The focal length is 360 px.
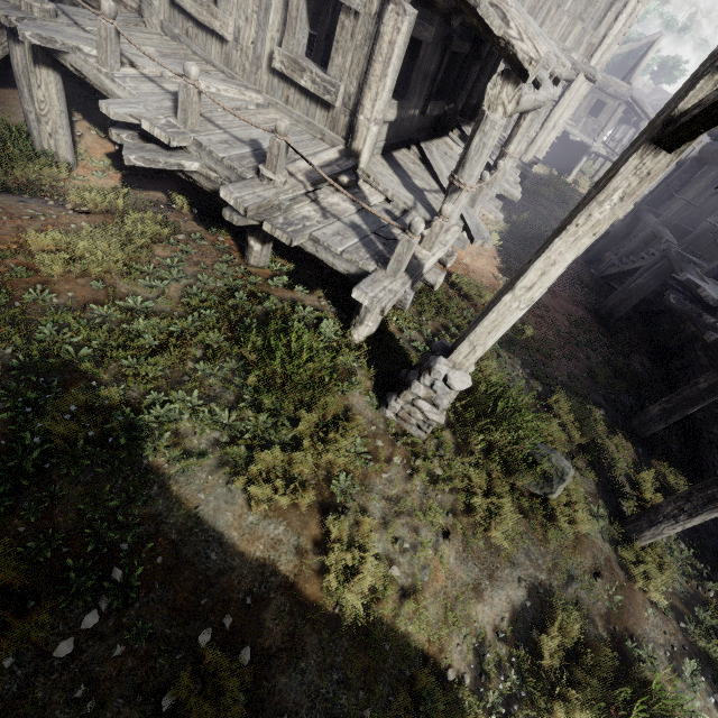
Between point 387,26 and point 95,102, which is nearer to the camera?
point 387,26

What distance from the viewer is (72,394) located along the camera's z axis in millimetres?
3494

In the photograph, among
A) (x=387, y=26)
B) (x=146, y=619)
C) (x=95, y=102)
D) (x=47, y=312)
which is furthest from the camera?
(x=95, y=102)

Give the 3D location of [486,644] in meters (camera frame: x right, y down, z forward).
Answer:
(1.49, 3.34, 4.20)

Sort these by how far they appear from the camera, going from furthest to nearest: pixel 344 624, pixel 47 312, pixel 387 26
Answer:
pixel 387 26
pixel 47 312
pixel 344 624

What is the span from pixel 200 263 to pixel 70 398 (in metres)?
2.85

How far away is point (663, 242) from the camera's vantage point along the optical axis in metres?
9.52

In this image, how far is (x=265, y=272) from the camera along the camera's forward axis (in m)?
6.07

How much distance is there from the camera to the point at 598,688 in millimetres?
4062

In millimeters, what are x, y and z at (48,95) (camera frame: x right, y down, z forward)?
(-5303, -4497, 6137)

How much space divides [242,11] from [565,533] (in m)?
10.1

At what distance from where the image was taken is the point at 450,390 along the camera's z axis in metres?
4.55

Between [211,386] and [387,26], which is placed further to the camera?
[387,26]

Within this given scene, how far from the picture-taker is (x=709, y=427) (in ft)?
27.2

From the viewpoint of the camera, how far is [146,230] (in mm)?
5445

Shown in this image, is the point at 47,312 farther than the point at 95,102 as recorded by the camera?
No

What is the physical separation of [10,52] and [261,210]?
5286 mm

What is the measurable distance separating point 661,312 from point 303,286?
12.4 meters

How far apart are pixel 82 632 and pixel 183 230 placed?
18.1ft

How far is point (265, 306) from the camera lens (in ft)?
17.1

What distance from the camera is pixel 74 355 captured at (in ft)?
12.2

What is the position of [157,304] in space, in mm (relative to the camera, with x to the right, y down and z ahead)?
(-2627, -710, 4684)

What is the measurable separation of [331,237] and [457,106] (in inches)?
279
